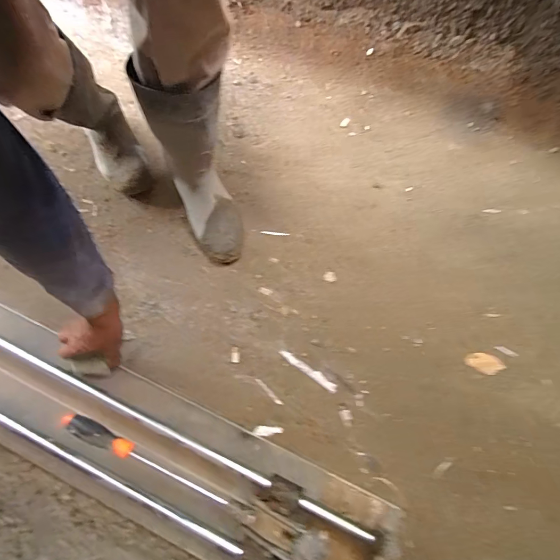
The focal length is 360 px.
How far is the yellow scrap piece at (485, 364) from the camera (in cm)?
70.6
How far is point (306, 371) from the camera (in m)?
0.697
